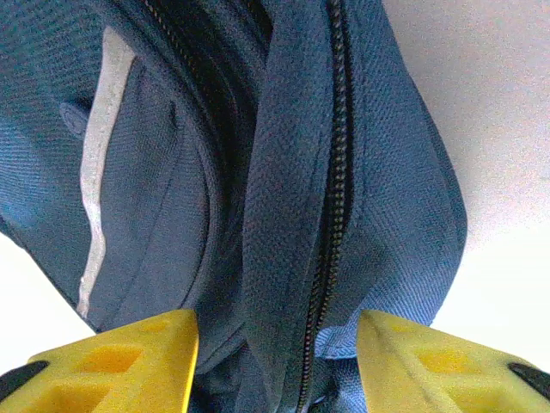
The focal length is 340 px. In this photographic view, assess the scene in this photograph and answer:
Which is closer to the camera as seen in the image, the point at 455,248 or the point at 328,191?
the point at 328,191

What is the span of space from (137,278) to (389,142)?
152mm

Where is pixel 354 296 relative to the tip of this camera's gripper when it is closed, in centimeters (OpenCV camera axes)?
(2.3, -0.6, 0.8)

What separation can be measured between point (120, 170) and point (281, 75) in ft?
0.345

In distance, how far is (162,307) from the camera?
176 millimetres

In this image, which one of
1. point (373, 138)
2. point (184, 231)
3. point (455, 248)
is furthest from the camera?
point (184, 231)

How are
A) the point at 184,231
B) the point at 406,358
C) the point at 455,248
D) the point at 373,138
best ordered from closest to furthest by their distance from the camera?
the point at 406,358, the point at 373,138, the point at 455,248, the point at 184,231

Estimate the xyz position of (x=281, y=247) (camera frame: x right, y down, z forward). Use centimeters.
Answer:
(0.2, 1.1, 8.5)

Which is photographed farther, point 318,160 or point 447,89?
point 447,89

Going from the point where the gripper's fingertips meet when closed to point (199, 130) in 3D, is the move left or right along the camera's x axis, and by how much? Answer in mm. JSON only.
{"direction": "left", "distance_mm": 27}

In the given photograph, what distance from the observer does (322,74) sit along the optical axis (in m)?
0.078

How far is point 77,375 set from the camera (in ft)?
0.198

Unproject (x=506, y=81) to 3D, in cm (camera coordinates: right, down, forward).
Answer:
(6.7, -3.5, 9.5)

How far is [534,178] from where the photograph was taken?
0.338 feet

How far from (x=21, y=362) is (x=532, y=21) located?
0.757 meters

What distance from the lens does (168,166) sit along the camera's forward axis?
13.6 cm

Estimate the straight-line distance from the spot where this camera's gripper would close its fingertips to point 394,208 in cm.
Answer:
4.7

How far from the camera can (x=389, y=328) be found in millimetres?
79

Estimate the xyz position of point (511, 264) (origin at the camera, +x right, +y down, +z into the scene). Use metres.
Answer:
(0.086, 0.021, 0.120)

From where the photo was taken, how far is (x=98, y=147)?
15.5cm

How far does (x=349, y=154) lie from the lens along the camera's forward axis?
8.5 cm

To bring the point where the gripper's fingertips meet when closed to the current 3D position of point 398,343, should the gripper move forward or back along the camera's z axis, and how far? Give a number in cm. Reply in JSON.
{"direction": "back", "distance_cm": 2.3}

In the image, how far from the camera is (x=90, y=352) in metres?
0.069

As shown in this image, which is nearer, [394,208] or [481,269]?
[394,208]

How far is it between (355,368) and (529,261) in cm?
7.1

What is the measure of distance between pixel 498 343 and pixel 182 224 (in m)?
0.141

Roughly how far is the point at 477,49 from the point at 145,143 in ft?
0.393
